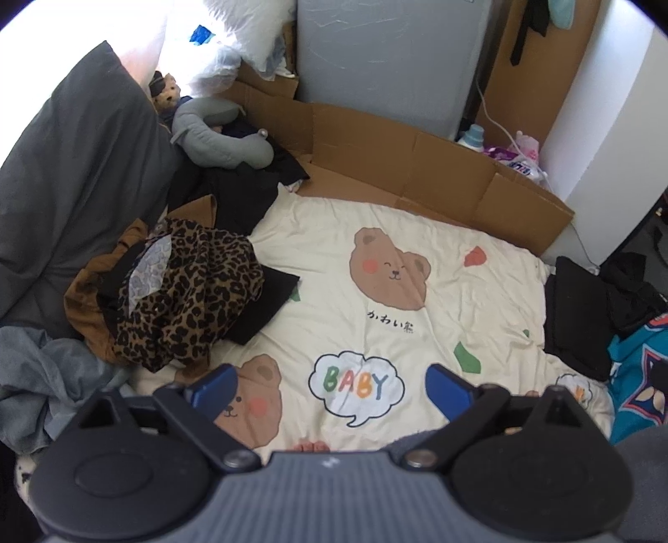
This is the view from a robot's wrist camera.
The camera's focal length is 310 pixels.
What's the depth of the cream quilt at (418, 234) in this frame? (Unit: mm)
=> Around 759 mm
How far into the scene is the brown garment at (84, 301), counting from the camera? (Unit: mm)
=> Around 476 mm
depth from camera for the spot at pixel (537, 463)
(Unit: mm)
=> Around 49 mm
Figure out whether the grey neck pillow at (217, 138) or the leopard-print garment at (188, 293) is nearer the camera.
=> The leopard-print garment
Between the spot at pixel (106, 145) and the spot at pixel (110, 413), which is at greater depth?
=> The spot at pixel (106, 145)
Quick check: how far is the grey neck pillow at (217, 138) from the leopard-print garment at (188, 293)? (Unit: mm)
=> Around 413 mm
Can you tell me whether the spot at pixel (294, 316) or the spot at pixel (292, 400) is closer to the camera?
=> The spot at pixel (292, 400)
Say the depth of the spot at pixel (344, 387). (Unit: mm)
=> Around 560 mm
